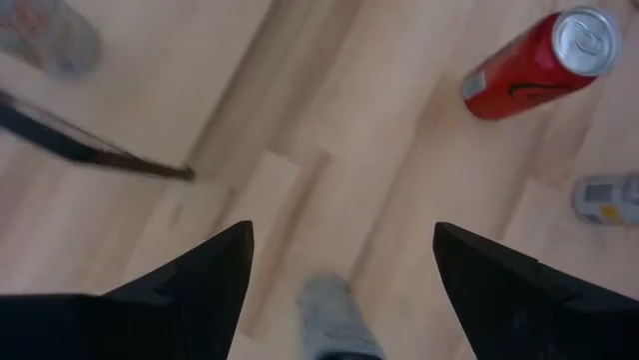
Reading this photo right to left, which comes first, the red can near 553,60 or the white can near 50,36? the red can
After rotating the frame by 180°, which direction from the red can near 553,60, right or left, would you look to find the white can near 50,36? right
